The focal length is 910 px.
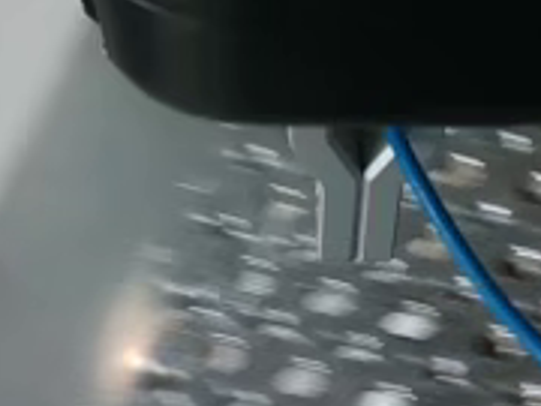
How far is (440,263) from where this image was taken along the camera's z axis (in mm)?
218

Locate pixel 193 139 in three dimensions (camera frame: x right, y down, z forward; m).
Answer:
(-0.020, -0.016, 0.238)

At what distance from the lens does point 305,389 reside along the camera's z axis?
0.209m

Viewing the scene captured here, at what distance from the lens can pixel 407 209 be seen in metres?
0.225

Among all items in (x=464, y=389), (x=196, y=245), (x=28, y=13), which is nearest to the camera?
(x=464, y=389)

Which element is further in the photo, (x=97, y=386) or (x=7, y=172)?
(x=7, y=172)

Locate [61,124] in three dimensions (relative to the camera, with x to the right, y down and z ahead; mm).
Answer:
(-56, -21, 244)

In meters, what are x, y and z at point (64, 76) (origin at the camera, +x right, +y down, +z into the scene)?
(-0.056, -0.034, 0.250)

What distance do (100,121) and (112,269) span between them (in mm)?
42

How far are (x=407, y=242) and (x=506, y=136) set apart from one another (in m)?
0.038

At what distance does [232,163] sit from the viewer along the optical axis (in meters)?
0.234

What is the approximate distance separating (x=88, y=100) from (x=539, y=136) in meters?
0.118

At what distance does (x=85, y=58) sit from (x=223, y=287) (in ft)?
0.257

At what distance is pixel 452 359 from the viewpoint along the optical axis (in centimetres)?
20.8

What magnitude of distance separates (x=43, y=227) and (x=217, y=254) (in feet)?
0.150

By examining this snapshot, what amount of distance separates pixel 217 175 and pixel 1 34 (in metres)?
0.078

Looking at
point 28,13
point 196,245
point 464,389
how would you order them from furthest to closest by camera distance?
point 28,13 > point 196,245 > point 464,389

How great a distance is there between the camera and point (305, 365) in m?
0.211

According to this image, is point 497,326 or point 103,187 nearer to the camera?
point 497,326

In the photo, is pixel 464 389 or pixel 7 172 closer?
pixel 464 389

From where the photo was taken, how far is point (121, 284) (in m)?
0.224

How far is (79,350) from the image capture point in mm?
218

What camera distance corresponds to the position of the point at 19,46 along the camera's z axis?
256 millimetres
